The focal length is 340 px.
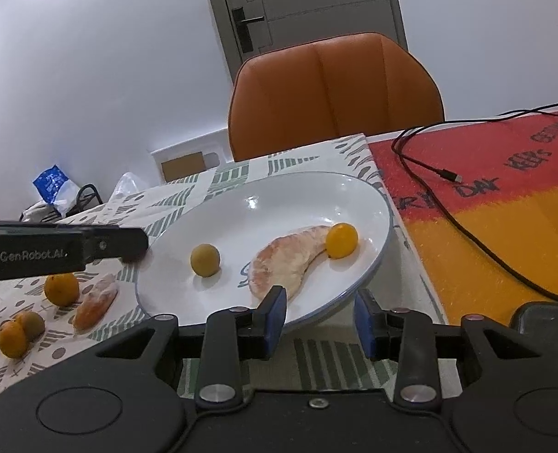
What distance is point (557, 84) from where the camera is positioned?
0.53 metres

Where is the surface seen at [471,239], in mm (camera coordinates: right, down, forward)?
(148, 11, 236)

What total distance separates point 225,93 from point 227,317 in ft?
5.46

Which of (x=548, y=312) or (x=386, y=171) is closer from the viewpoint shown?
(x=548, y=312)

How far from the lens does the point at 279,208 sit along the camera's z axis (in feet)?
1.08

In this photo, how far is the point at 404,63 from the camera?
2.154ft

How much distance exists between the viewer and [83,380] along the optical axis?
0.06 m

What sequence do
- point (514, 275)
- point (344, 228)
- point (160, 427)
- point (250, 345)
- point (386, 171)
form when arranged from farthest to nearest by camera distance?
point (386, 171) > point (344, 228) > point (514, 275) > point (250, 345) > point (160, 427)

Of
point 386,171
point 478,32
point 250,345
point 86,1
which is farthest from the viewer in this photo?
point 86,1

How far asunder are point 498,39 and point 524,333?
94.4cm

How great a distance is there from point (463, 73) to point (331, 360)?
3.866 feet

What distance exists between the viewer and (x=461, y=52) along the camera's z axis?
3.102 ft

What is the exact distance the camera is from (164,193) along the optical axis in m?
0.51

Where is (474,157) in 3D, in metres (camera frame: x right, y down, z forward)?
(0.232, -0.083, 0.356)

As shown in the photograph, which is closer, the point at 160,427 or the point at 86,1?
the point at 160,427

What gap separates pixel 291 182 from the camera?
0.33 meters

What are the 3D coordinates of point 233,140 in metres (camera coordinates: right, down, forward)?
(-0.094, -0.174, 0.678)

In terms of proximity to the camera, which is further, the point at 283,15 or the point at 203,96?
the point at 203,96

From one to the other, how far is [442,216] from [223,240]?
0.20 m

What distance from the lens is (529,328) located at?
0.447 ft

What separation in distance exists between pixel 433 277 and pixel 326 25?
5.060 ft

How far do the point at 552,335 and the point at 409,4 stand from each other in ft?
5.15

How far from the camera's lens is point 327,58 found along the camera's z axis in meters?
0.72
